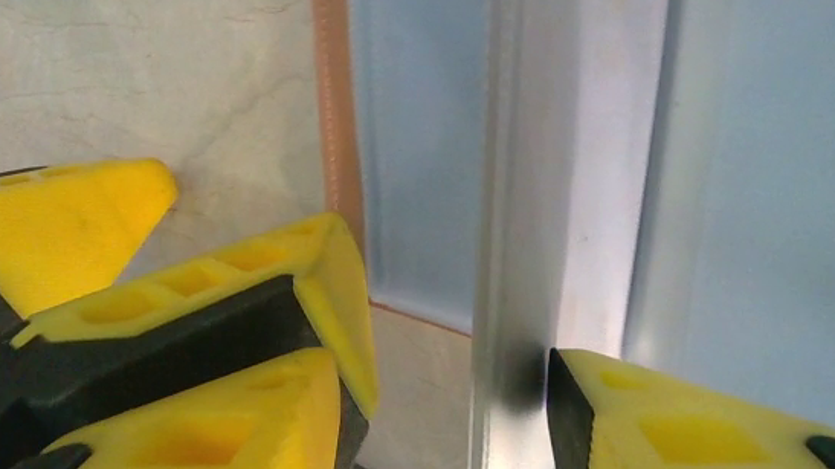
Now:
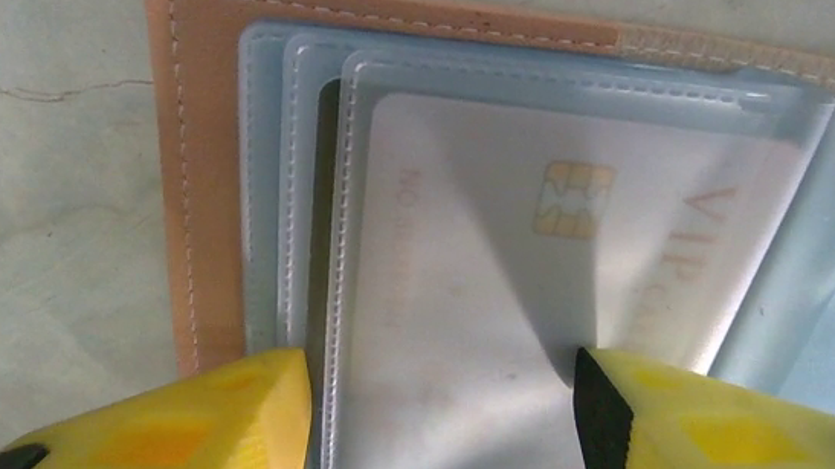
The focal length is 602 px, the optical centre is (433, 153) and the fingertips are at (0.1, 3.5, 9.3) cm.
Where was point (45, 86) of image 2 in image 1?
[277, 3]
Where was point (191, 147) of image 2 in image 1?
[328, 29]
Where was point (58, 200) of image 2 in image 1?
[279, 74]
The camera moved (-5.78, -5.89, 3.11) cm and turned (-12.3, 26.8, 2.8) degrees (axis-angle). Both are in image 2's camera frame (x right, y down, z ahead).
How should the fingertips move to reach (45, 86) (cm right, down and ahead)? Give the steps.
In image 1: (277, 3)
Lens distortion: small
Without the rotation = (277, 3) rotated by (12.3, -26.8, -2.8) degrees = (-153, -201)
Shift in y = -201 - 86 = -287 px
Pixels from centre = -201 - 153 = -354 px
Depth = (focal length * move down - pixels from centre * move ahead) / shift = (602 * (-5.89) - (-354) * 3.11) / (-287) = (-3545.78 - (-1100.94)) / (-287) = -2444.84 / (-287) = 8.5 cm
Right of the camera = (x - centre x) * depth / focal length = (45 - 433) * 8.5 / 602 = -5.5 cm
Down from the camera = (y - centre y) * depth / focal length = (86 - 153) * 8.5 / 602 = -0.9 cm
From the fingertips = (right, down, depth) - fingertips = (-5.5, -0.9, 8.5) - (0.1, 3.5, 9.3) = (-5.6, -4.4, -0.8) cm
If I closed now, would that point be between the fingertips? no
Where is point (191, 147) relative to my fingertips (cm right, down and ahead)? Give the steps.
In image 1: (328, 29)
Lens distortion: small
Without the rotation = (328, 29) rotated by (12.3, -26.8, -2.8) degrees = (-55, -151)
Shift in y = -151 - 147 = -298 px
Pixels from centre = -151 - 153 = -304 px
Depth = (focal length * move down - pixels from centre * move ahead) / shift = (602 * (-5.89) - (-304) * 3.11) / (-298) = (-3545.78 - (-945.44)) / (-298) = -2600.34 / (-298) = 8.7 cm
Right of the camera = (x - centre x) * depth / focal length = (191 - 433) * 8.7 / 602 = -3.5 cm
Down from the camera = (y - centre y) * depth / focal length = (147 - 153) * 8.7 / 602 = -0.1 cm
From the fingertips = (right, down, depth) - fingertips = (-3.5, -0.1, 8.7) - (0.1, 3.5, 9.3) = (-3.6, -3.6, -0.6) cm
If I closed now, would that point be between the fingertips? no
